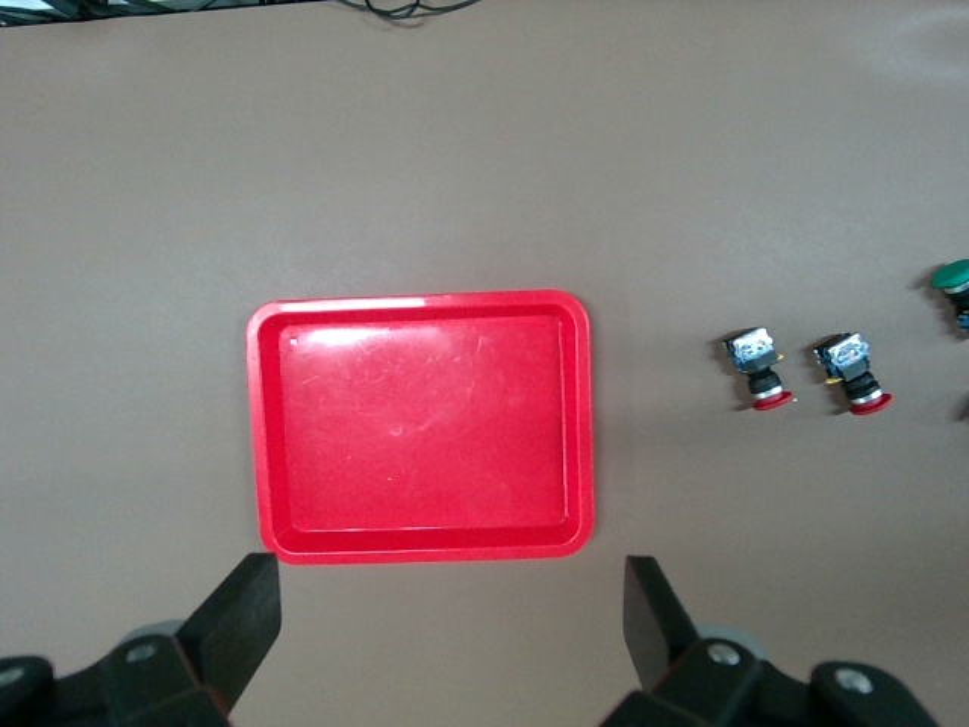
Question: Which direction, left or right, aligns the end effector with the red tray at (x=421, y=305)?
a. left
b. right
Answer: a

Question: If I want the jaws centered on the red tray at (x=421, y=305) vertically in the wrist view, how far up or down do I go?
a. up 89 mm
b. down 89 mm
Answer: a

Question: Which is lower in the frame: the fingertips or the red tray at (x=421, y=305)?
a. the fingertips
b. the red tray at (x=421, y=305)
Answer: a

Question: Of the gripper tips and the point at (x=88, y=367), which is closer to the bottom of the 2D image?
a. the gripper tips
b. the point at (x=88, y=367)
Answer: a

